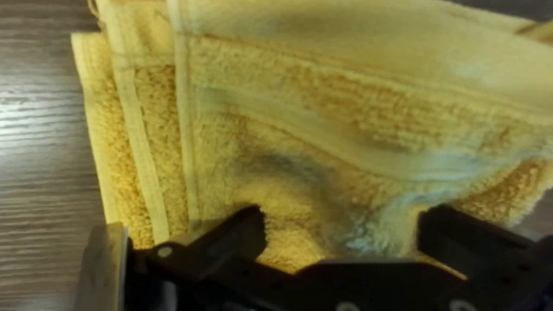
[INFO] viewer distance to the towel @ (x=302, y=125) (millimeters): 117
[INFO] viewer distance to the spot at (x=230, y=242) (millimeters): 111
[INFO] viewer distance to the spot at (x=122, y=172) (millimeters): 124
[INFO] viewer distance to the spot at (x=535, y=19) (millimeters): 107
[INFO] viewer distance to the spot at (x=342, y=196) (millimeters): 124
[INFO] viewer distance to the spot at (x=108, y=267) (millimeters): 87
